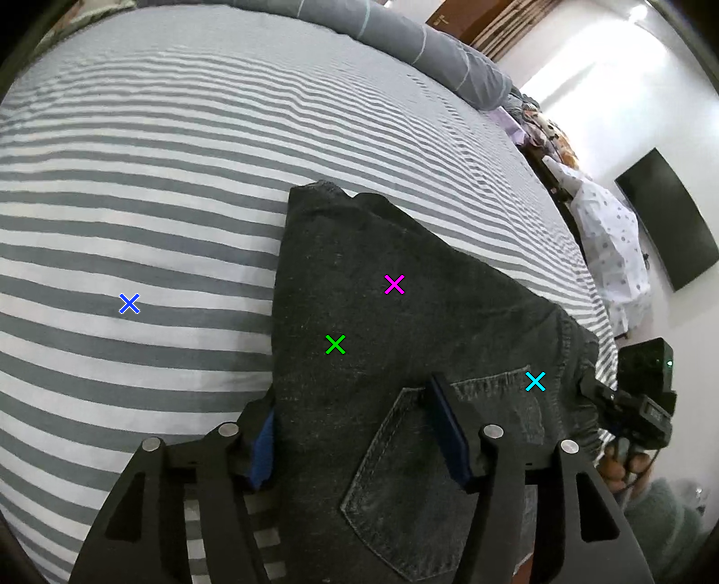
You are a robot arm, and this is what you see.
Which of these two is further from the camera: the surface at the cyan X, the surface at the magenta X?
the surface at the cyan X
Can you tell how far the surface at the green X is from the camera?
4.1 inches
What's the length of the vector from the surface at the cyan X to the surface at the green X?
5.6 inches
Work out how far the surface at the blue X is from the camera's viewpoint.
3.1 inches
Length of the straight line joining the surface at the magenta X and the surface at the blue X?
4.6 inches
